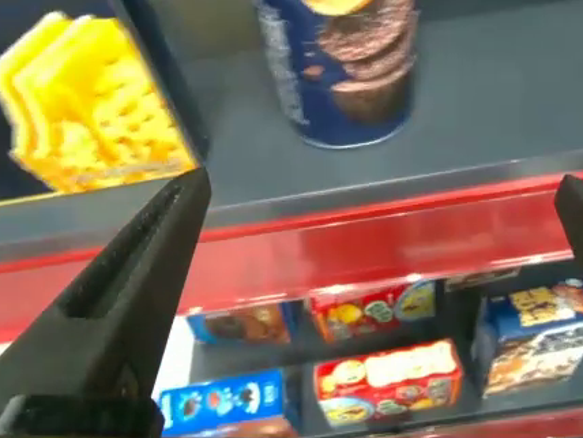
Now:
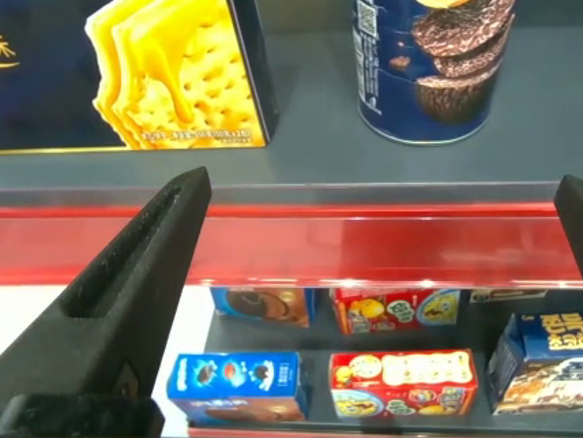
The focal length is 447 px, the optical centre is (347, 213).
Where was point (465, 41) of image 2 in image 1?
[369, 44]
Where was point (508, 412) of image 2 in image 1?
[497, 394]
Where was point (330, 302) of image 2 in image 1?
[307, 313]
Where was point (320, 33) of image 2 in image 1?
[244, 51]
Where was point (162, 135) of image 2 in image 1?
[92, 176]
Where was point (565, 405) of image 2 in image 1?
[550, 378]
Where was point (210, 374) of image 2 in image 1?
[195, 406]
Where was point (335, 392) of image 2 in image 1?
[323, 402]
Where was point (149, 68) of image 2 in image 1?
[63, 112]
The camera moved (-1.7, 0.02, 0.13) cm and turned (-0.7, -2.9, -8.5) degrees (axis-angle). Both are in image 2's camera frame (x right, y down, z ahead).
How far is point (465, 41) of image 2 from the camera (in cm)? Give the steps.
Match in image 1: (369, 44)
Lens distortion: small
Without the rotation = (369, 44) rotated by (0.7, 2.9, 8.5) degrees = (417, 44)
Parallax in x = 417 - 465 = -48 px
Pixels from centre = 417 - 347 = 70 px
Depth = (focal length × move right - pixels from centre × move ahead) / parallax = (447 × (-1.7) - 70 × 0.13) / (-48) = (-759.9 - 9.1) / (-48) = -769 / (-48) = 16.0 cm
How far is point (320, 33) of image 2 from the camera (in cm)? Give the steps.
Match in image 1: (244, 51)
Lens distortion: small
Without the rotation = (244, 51) rotated by (0.7, 2.9, 8.5) degrees = (292, 35)
Parallax in x = 292 - 320 = -28 px
Pixels from centre = 292 - 347 = -55 px
Depth = (focal length × move right - pixels from centre × move ahead) / parallax = (447 × (-1.7) - (-55) × 0.13) / (-28) = (-759.9 - (-7.15)) / (-28) = -752.75 / (-28) = 26.9 cm
